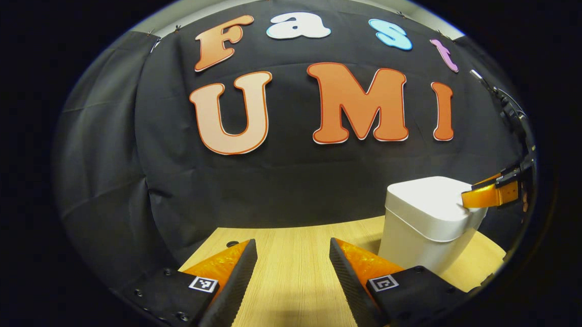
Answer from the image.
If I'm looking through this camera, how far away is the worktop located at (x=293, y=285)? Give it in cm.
31 cm
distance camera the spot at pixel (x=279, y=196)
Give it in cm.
57 cm
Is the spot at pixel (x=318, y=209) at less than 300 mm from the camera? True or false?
False
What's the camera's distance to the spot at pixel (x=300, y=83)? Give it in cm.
44 cm
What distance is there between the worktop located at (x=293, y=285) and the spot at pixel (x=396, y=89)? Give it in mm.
761 mm
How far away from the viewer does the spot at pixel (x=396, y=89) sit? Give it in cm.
42 cm
